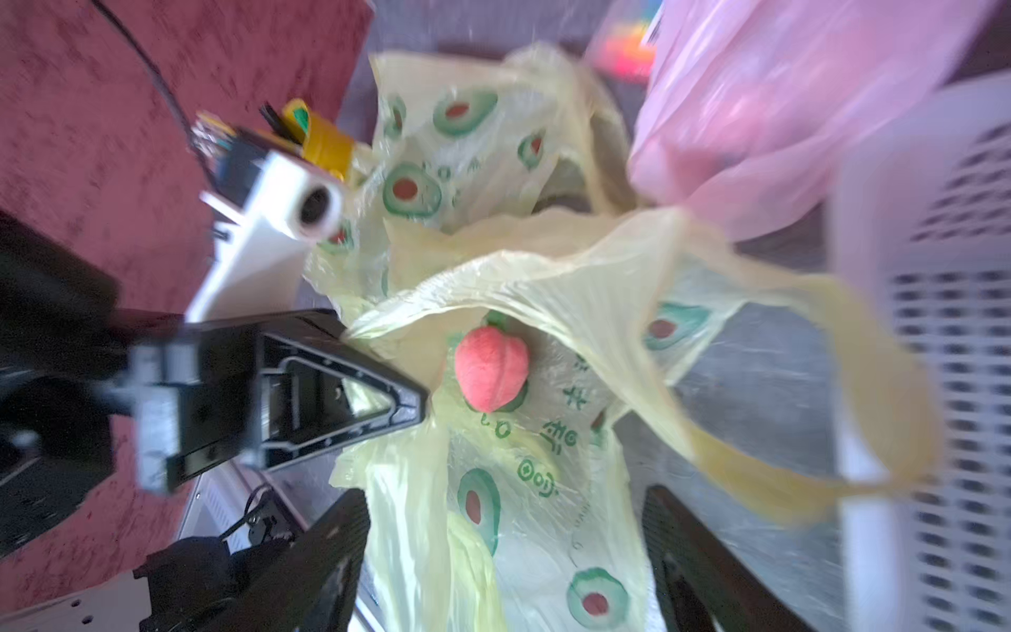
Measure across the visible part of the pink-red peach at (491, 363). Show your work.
Actual size ≈ 5.9 cm
Endpoints: (471, 406), (506, 333)
Size in the image = √((506 − 471)² + (406 − 333)²) = 81 px
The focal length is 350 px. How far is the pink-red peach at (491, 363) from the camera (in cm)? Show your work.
Depth = focal length × actual size ÷ size in the image = 350 × 5.9 ÷ 81 = 25.5 cm
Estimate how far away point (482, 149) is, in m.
0.365
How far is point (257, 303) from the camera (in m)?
0.180
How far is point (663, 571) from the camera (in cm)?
8.6
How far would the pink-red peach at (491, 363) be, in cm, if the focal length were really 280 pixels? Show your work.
Depth = focal length × actual size ÷ size in the image = 280 × 5.9 ÷ 81 = 20.4 cm
